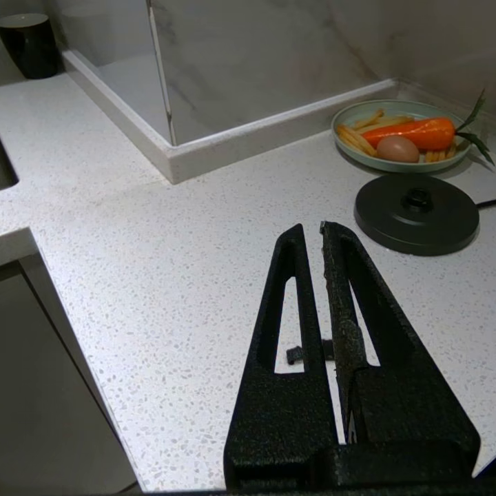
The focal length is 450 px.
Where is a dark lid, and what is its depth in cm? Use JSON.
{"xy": [415, 211], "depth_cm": 51.2}
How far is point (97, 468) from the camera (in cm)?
89.7
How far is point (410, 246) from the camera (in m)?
0.477
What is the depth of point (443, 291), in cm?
44.0
